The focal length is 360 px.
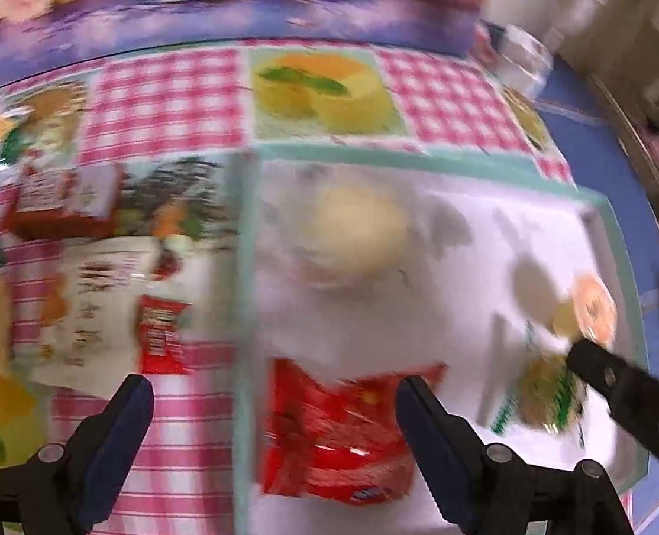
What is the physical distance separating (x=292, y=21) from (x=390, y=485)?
13.89 inches

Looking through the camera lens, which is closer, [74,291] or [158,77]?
[74,291]

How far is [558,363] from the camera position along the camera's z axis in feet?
0.614

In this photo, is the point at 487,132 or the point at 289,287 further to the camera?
the point at 487,132

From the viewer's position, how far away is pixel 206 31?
10.45 inches

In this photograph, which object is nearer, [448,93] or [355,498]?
[355,498]

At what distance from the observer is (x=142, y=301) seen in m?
0.171

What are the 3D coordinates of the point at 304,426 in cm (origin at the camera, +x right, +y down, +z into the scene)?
(-0.9, 6.5, 13.9)

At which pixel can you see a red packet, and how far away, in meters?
(332, 433), 0.140 meters

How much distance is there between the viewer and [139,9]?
22.8 cm

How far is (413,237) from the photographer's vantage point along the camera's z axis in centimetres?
22.5

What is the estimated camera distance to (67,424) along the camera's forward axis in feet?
0.484

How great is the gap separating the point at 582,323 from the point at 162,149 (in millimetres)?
297

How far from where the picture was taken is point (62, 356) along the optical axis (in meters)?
0.146

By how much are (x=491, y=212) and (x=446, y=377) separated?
125 millimetres

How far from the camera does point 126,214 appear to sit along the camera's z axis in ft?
0.657

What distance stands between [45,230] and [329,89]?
23.3cm

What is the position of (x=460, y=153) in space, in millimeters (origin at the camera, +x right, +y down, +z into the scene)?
(106, -89, 265)
